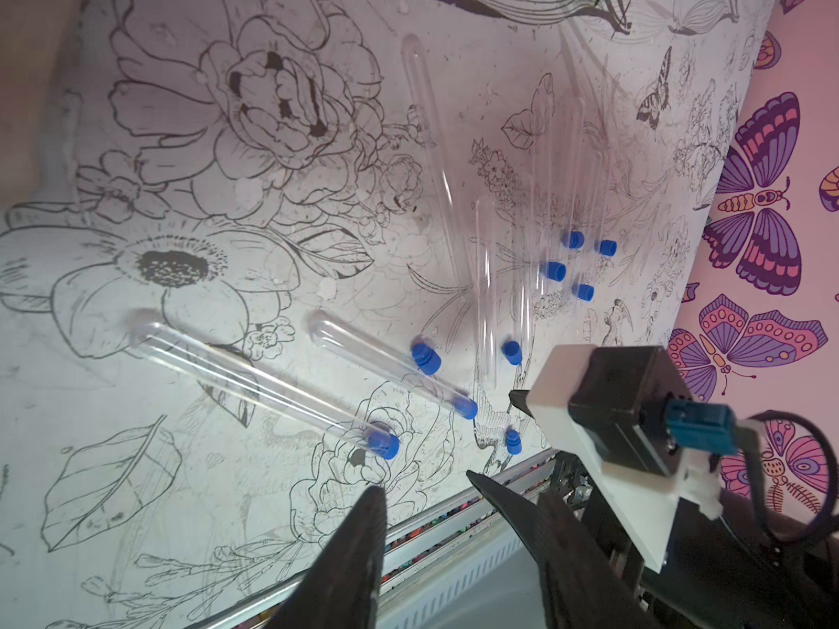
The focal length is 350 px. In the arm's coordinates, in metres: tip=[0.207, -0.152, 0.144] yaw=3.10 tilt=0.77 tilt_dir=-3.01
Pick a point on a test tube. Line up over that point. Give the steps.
Test tube: at (168, 346)
Where the gripper would land: (287, 342)
Error right in the picture ≈ -0.047 m
Error up in the picture ≈ 0.014 m
Picture right, in the arm's axes = (cos(yaw), sin(yaw)) = (cos(3.10), sin(3.10)) = (-0.999, 0.042)
Picture up, in the arm's axes = (-sin(yaw), cos(yaw)) = (-0.042, -0.999)
Move = error right * picture right + error up * picture up = -0.047 * (-0.999, 0.042) + 0.014 * (-0.042, -0.999) = (0.046, -0.016) m
New position = tip + move = (0.207, -0.152) + (0.046, -0.016) = (0.253, -0.168) m
Length of the move = sqrt(0.046^2 + (-0.016)^2) = 0.049 m
Lined up before the move (within 0.02 m)? 0.049 >= 0.02, so no
